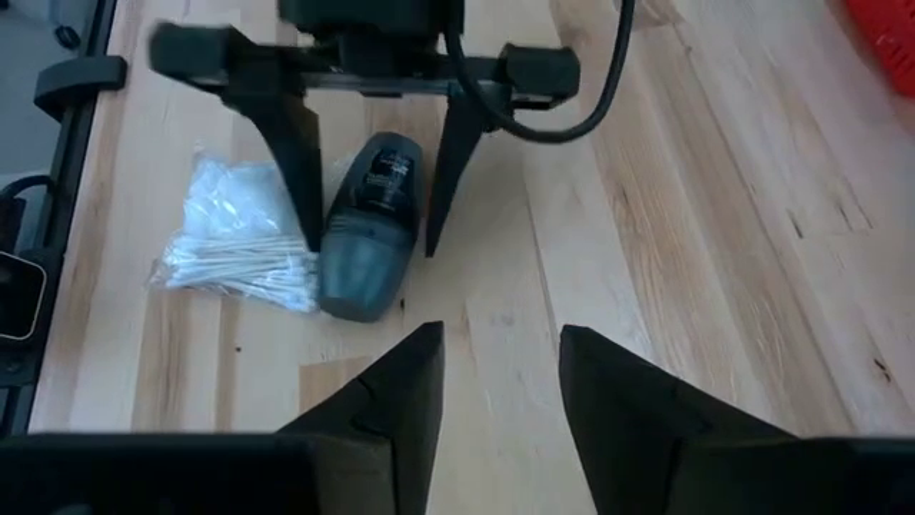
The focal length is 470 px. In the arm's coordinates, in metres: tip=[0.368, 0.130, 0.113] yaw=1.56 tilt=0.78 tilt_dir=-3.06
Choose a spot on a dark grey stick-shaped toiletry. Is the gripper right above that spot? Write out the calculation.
Dark grey stick-shaped toiletry: pixel (366, 235)
Going straight down, the gripper lands at: (502, 403)
Offset right in the image ≈ -0.061 m
Offset up in the image ≈ 0.070 m
Image right, in the arm's axes = (cos(yaw), sin(yaw)) = (cos(1.56), sin(1.56)) = (0.011, 1.000)
Image up, in the arm's axes = (-sin(yaw), cos(yaw)) = (-1.000, 0.011)
Move = offset right * image right + offset up * image up = -0.061 * (0.011, 1.000) + 0.070 * (-1.000, 0.011) = (-0.071, -0.060) m
Goal = tip + move = (0.368, 0.130) + (-0.071, -0.060) = (0.297, 0.070) m
Length of the move = sqrt((-0.071)^2 + (-0.060)^2) = 0.093 m
Lined up (within 0.02 m)? 0.093 >= 0.02, so no
